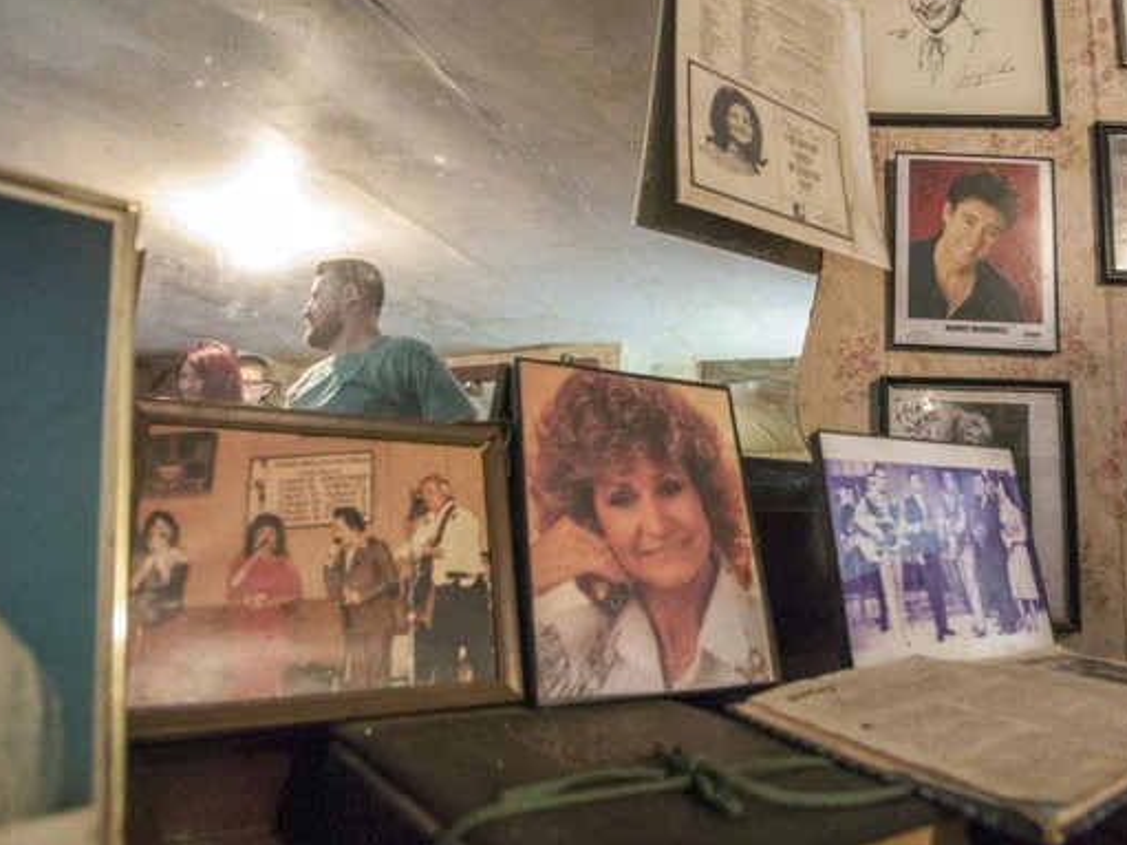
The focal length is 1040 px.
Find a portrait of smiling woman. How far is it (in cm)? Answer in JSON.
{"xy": [638, 539], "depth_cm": 74.4}
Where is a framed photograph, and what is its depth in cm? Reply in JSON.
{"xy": [318, 570], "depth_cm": 63.4}
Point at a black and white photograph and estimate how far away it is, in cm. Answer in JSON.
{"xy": [1028, 451], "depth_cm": 109.3}
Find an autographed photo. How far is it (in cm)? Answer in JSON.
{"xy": [951, 5], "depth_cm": 123.1}
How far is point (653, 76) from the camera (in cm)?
104.6
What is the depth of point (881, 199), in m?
1.170
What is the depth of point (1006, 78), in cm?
120.8
